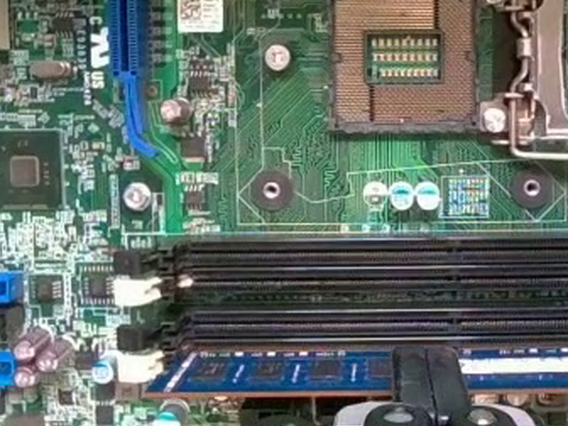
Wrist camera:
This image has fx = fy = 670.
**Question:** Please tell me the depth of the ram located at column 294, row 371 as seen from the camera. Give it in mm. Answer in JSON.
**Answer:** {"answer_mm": 185}

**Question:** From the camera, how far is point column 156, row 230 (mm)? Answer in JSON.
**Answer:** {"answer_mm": 202}

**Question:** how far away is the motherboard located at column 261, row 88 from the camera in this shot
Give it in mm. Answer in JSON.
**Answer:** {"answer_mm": 192}

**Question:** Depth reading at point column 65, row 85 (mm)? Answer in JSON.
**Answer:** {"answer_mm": 200}

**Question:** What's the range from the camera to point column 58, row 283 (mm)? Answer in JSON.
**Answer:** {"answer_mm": 209}

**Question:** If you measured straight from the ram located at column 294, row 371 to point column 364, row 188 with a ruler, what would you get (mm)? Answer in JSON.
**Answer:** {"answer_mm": 54}

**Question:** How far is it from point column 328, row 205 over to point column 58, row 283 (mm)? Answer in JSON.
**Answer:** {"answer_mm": 83}

